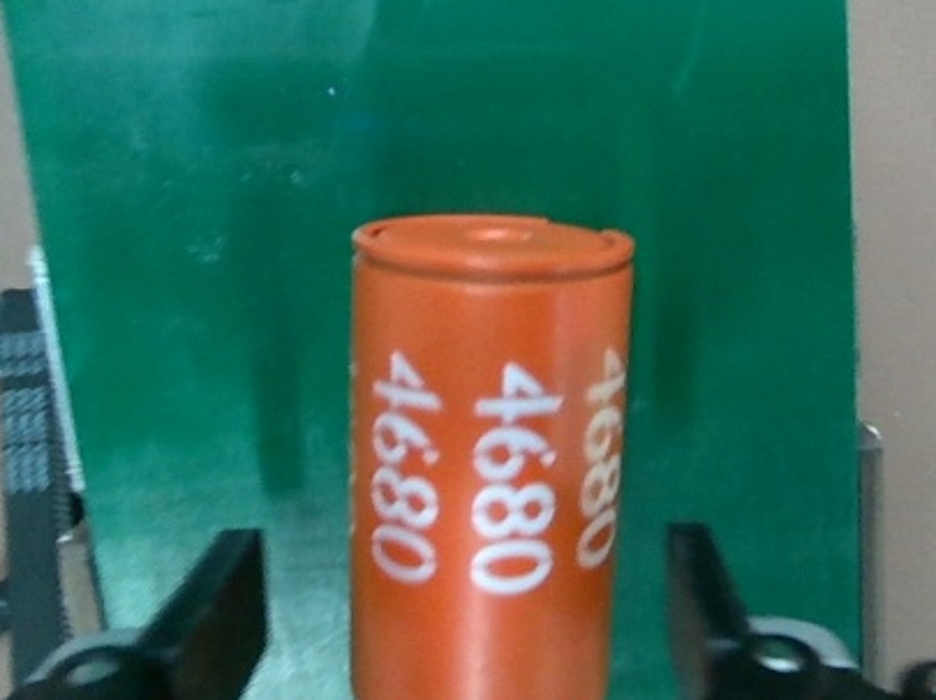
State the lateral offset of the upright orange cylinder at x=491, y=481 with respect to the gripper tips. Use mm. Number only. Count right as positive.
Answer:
6
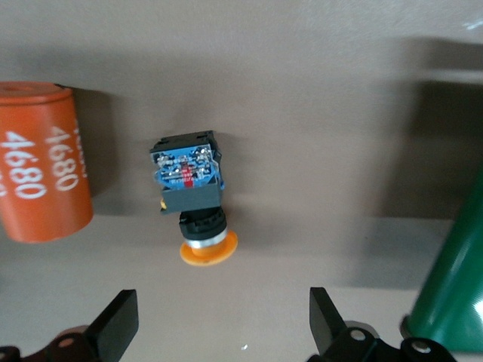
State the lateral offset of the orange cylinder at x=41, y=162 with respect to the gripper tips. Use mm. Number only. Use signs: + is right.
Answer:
-90
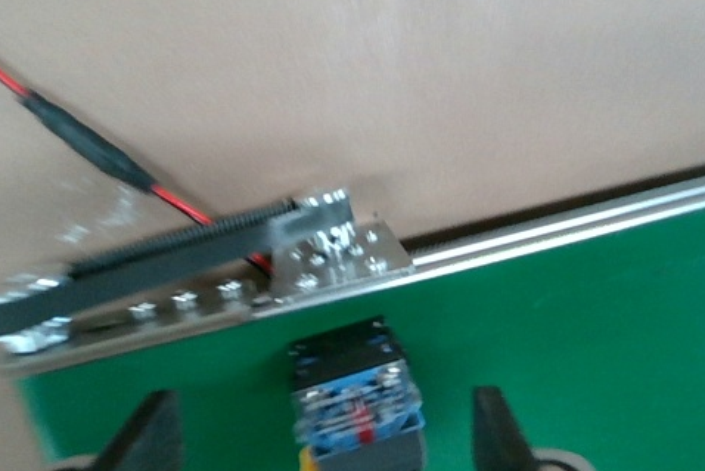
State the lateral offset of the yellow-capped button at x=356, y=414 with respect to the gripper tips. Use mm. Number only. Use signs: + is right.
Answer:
8
